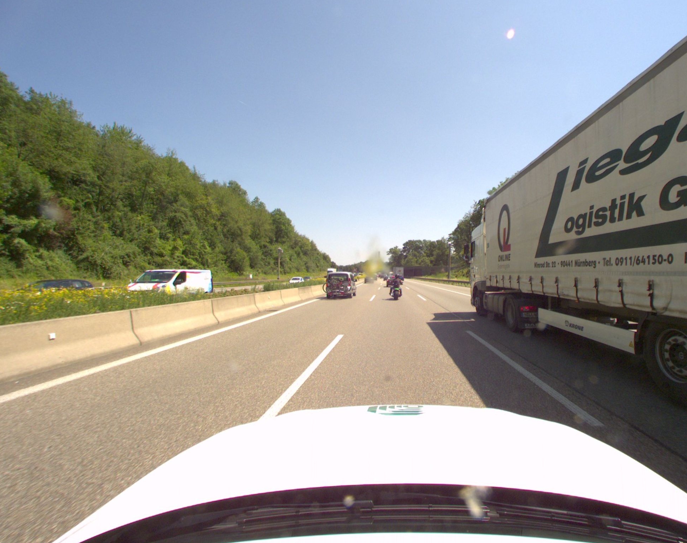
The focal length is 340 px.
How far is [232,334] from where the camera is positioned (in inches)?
386

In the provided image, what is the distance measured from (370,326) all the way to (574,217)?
20.8ft

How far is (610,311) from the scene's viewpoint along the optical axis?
526 centimetres

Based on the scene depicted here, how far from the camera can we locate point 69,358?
6842 millimetres

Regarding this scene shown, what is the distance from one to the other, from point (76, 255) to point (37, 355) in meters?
43.5

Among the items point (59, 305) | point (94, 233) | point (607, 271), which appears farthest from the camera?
point (94, 233)

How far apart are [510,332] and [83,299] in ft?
34.0

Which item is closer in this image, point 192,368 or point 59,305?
point 192,368

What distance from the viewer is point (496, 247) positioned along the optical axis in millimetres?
9746

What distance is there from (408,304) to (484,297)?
6651 mm

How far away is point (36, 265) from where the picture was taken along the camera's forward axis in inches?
1437

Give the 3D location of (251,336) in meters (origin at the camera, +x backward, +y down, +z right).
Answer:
(-9.50, 1.69, -2.31)

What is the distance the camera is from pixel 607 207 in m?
4.48

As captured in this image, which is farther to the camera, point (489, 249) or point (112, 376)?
point (489, 249)

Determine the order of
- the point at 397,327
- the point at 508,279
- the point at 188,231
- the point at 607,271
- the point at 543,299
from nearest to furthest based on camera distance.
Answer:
the point at 607,271 < the point at 543,299 < the point at 508,279 < the point at 397,327 < the point at 188,231

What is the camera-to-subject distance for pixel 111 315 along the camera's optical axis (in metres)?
8.02

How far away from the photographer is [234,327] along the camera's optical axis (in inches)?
439

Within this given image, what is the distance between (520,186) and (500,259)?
2415 mm

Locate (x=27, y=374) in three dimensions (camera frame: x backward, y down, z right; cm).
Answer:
(-609, 159, -481)

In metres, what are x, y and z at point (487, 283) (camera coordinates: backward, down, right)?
(-10.94, 0.40, 4.90)

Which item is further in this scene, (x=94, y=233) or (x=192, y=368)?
(x=94, y=233)

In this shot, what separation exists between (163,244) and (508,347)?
2504 inches

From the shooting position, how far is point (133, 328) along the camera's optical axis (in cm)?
857
